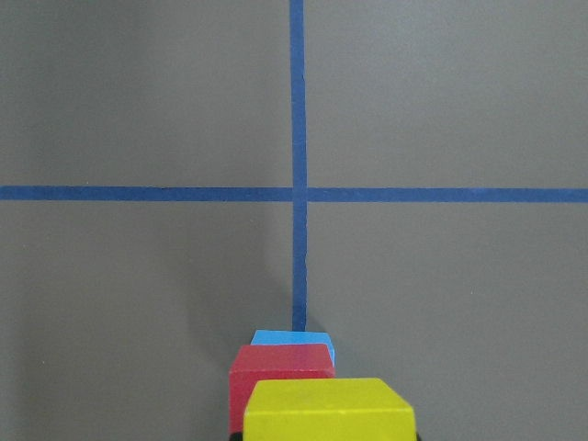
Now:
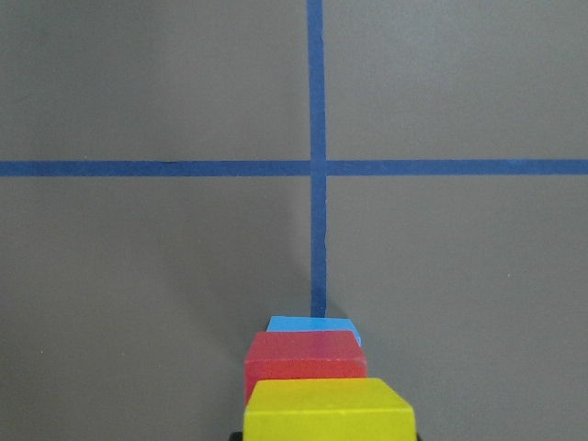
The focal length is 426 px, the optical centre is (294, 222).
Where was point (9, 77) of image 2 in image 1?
[18, 109]
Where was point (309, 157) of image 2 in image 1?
[291, 185]
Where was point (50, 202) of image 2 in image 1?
[53, 224]
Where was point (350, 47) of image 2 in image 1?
[329, 85]
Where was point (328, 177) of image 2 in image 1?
[308, 203]
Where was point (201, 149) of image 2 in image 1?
[193, 176]
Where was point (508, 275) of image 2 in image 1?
[471, 293]
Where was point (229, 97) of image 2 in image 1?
[219, 130]
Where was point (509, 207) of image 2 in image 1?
[472, 231]
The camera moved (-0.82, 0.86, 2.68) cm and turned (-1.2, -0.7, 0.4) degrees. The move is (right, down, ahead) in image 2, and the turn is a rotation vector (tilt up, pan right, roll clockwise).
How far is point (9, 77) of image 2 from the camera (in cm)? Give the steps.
In image 1: (18, 109)
Lens distortion: small
With the camera's turn undone = (18, 109) rotated by (1.2, 0.7, -0.4) degrees = (23, 102)
Shift in y = 102 - 77 = 25 px
Pixels from centre = 102 - 222 = -120 px
Depth = (focal length * move down - pixels from centre * move ahead) / shift = (426 * 0.86 - (-120) * 2.68) / 25 = (366.36 - (-321.6)) / 25 = 687.96 / 25 = 27.5 cm
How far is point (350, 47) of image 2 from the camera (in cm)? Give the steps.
In image 1: (329, 85)
Lens distortion: small
With the camera's turn undone = (329, 85) rotated by (1.2, 0.7, -0.4) degrees = (334, 75)
Shift in y = 75 - 47 = 28 px
Pixels from centre = 75 - 222 = -147 px
Depth = (focal length * move down - pixels from centre * move ahead) / shift = (426 * 0.86 - (-147) * 2.68) / 28 = (366.36 - (-393.96)) / 28 = 760.32 / 28 = 27.2 cm
